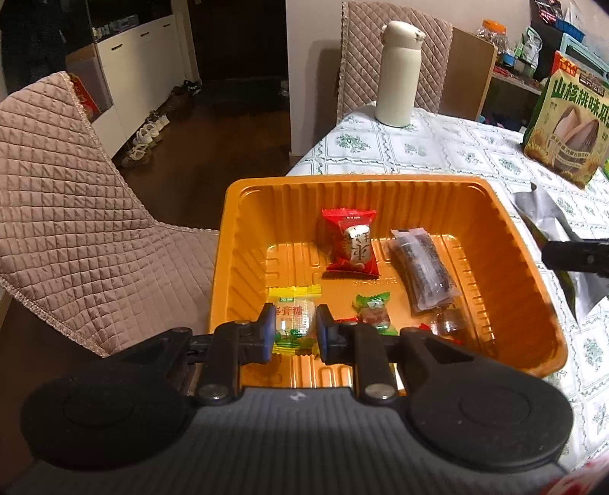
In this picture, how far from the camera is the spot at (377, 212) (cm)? about 25.9 cm
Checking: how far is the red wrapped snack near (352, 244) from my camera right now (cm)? about 24.3 cm
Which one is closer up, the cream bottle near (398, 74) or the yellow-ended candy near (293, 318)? the yellow-ended candy
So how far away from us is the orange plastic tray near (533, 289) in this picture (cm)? about 17.9 cm
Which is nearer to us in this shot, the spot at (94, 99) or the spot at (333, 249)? the spot at (333, 249)
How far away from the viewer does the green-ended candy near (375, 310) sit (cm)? about 22.3 cm
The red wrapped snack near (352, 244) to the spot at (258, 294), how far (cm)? about 9.1 cm
